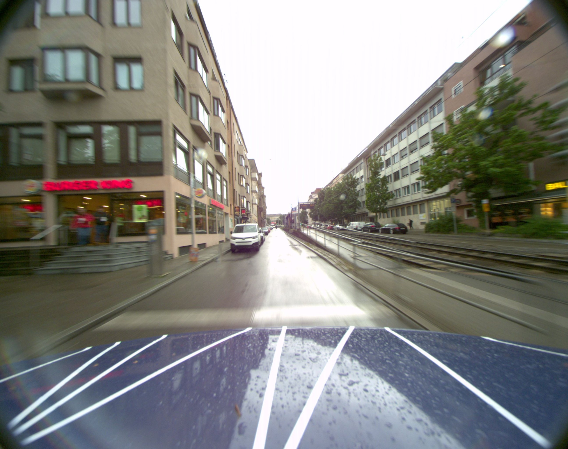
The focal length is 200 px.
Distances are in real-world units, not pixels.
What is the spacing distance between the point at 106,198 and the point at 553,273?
1875cm

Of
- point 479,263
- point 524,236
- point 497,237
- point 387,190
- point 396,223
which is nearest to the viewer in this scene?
point 479,263

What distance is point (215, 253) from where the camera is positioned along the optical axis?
12051mm

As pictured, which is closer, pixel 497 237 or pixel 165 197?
pixel 165 197

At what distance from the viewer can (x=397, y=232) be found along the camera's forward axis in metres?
25.1

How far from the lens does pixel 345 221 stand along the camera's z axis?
210ft

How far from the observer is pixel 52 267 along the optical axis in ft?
23.4

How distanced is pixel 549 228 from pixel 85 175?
26867 millimetres

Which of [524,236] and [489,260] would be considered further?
[524,236]

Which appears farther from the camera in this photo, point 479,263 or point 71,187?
point 71,187

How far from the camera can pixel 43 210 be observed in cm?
986

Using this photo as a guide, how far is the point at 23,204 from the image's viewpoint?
456 inches

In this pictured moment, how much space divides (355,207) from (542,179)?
99.6 ft

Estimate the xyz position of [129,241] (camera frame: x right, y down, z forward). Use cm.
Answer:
(-748, 74, 961)

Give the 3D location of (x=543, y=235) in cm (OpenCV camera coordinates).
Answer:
(1672, 54, 1289)

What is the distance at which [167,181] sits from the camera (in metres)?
9.69

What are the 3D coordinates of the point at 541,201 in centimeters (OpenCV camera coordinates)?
(2111, -206, 1642)

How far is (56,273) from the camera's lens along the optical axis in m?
6.84

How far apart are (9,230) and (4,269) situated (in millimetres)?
6456

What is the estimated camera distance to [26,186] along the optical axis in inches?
366

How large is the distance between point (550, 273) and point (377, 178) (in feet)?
105

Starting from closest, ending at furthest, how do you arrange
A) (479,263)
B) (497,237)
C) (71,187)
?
1. (479,263)
2. (71,187)
3. (497,237)

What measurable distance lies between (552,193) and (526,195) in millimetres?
2546
